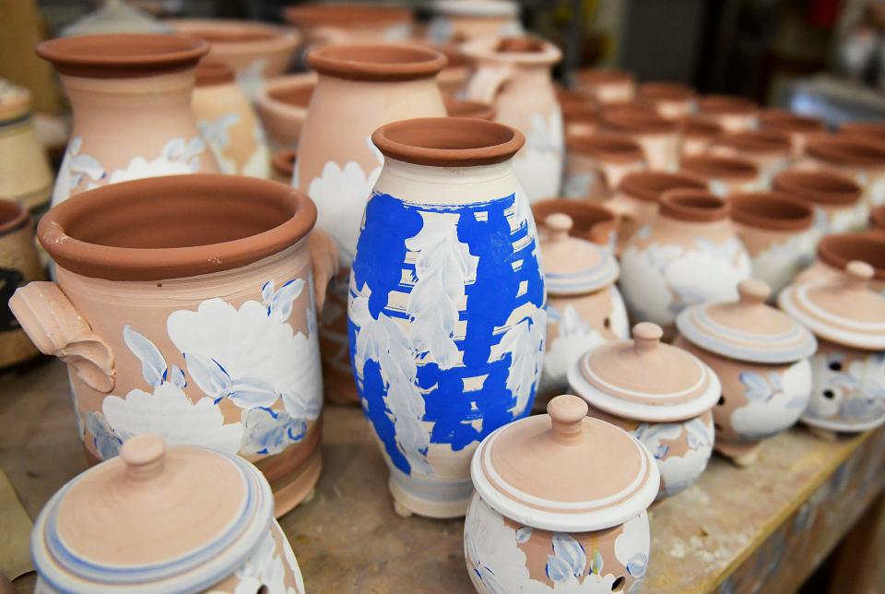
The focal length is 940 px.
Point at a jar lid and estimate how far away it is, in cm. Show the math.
Pixel: (559, 474)
Edges: (472, 461), (658, 480)
Size in pixels = √((658 − 472)² + (480 − 461)²) = 187 px
Actual size ≈ 11.3 cm
Distance = focal length × actual size / size in pixels = 940 × 11.3 / 187 = 56.8 cm
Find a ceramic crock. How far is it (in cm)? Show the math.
Pixel: (444, 303)
Edges: (433, 516), (453, 118)
Size in pixels = √((453 − 433)² + (516 − 118)²) = 399 px
Actual size ≈ 25.8 cm
Distance = focal length × actual size / size in pixels = 940 × 25.8 / 399 = 60.8 cm
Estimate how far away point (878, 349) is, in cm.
74.8
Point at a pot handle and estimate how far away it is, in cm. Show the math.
Pixel: (64, 333)
Edges: (19, 287), (113, 384)
Size in pixels = √((113 − 19)² + (384 − 287)²) = 135 px
Actual size ≈ 8.2 cm
Distance = focal length × actual size / size in pixels = 940 × 8.2 / 135 = 57.1 cm
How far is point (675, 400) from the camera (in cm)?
64.5
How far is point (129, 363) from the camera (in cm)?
58.1
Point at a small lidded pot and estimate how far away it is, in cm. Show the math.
Pixel: (750, 365)
Edges: (737, 286), (754, 457)
Size in pixels = √((754 − 737)² + (457 − 286)²) = 172 px
Actual size ≈ 13.2 cm
Distance = focal length × actual size / size in pixels = 940 × 13.2 / 172 = 72.1 cm
